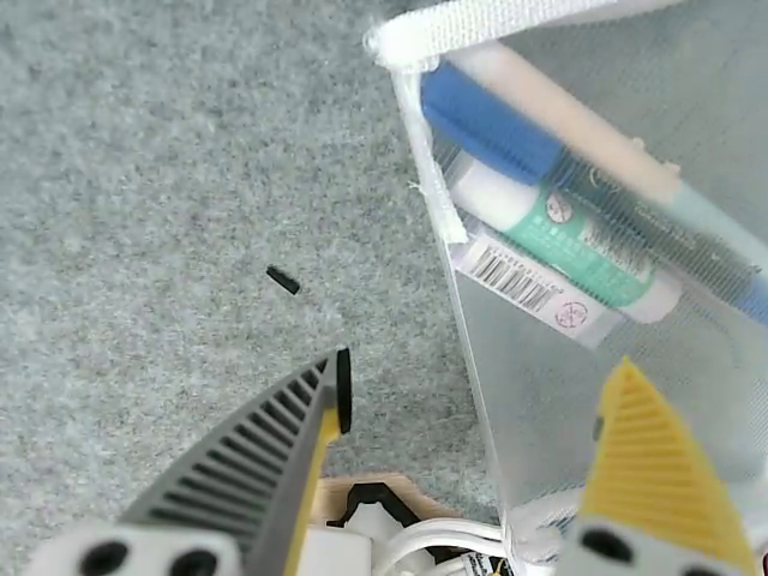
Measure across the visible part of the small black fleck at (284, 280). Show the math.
Real span ≈ 1.3 cm
Opposite edges: (268, 267), (297, 290)
Span in pixels = √((297 - 268)² + (290 - 267)²) = 37 px
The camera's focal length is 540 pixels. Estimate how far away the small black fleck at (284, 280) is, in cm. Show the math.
Distance = focal length × real span / span in pixels = 540 × 1.3 / 37 = 19.0 cm
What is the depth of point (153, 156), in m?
0.168
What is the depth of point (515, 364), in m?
0.206
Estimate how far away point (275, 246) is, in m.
0.182
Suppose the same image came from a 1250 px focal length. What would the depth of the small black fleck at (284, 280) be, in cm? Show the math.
Distance = focal length × real span / span in pixels = 1250 × 1.3 / 37 = 43.9 cm
